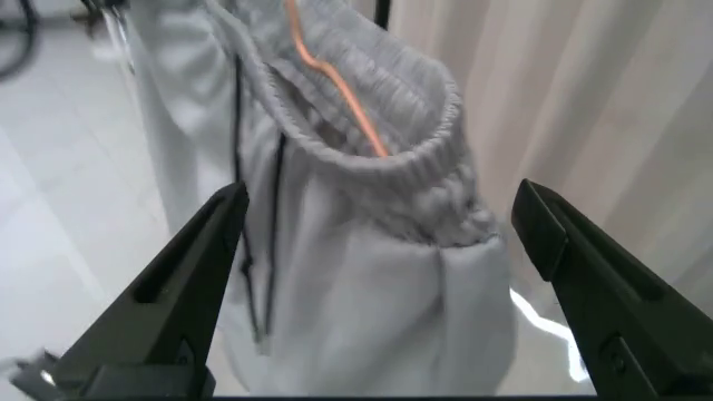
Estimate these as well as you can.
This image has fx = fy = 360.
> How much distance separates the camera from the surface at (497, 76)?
1004 mm, roughly.
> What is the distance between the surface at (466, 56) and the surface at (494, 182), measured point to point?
I get 395 mm.
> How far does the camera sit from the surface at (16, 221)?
Roughly 1363 mm from the viewpoint.
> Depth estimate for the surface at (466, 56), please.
1066 mm or so.
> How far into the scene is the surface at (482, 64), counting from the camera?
Around 1026 mm.
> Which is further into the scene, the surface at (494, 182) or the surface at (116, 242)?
The surface at (116, 242) is the more distant one.
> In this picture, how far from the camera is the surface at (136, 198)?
Around 1513 mm.
